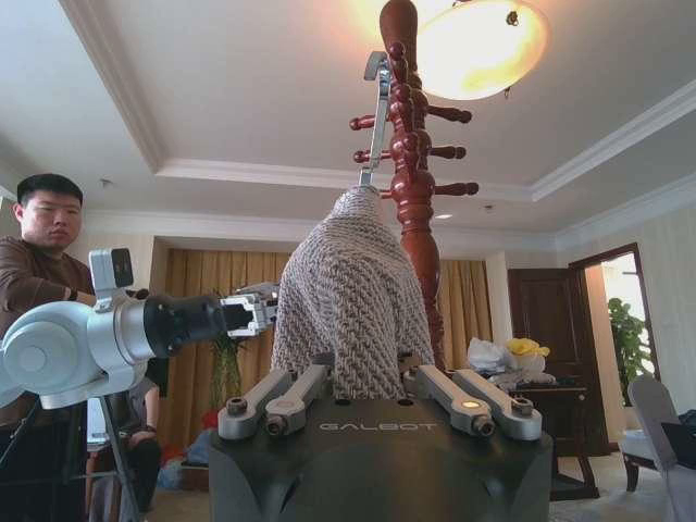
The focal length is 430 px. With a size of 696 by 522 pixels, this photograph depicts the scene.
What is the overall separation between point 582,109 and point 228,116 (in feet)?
7.80

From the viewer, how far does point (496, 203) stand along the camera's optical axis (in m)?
4.19

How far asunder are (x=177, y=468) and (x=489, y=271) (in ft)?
13.08

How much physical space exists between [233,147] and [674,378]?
4.30m

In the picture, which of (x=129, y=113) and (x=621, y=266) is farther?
(x=621, y=266)

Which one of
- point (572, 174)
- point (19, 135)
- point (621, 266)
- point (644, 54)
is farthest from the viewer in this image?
point (621, 266)

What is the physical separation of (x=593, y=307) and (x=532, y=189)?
1.81 m

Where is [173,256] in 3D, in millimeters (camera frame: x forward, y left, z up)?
(4952, 1978, 93)

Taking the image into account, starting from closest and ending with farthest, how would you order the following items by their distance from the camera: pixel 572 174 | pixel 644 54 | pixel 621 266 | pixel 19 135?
pixel 644 54, pixel 19 135, pixel 572 174, pixel 621 266

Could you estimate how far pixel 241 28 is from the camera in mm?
2120

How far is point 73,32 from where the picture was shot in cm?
200.8

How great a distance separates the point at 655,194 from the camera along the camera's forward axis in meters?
3.93

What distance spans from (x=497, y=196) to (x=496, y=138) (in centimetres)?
95.9

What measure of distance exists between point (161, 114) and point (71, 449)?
219.6 centimetres

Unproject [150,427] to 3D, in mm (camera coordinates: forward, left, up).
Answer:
(2682, 1222, -1041)

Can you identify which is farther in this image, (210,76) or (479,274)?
(479,274)

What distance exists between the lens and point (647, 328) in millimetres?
4172

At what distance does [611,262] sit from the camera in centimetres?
459.7

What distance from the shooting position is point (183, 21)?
2.07 meters

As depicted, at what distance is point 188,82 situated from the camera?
2520 mm

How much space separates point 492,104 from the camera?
2.77 metres

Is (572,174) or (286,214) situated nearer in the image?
(572,174)

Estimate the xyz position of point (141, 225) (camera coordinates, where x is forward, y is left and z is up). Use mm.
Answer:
(4384, 2081, 398)
